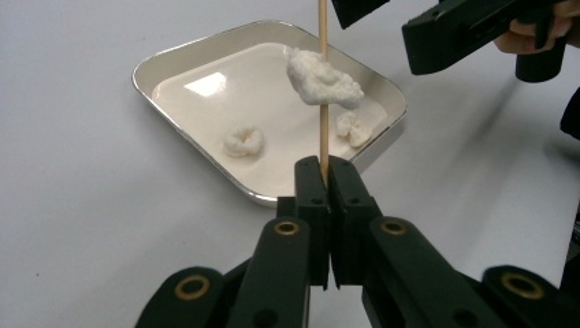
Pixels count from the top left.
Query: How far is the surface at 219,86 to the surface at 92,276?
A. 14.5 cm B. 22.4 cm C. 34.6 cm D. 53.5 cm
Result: A. 14.5 cm
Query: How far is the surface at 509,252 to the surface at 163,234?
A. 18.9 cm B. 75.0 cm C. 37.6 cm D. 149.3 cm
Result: A. 18.9 cm
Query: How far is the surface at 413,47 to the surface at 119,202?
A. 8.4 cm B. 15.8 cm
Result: B. 15.8 cm
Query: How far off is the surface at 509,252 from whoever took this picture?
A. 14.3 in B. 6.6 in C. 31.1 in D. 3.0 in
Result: B. 6.6 in
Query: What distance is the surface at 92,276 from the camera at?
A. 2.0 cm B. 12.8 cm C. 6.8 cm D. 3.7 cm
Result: B. 12.8 cm
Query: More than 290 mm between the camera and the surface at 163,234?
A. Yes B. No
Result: B. No
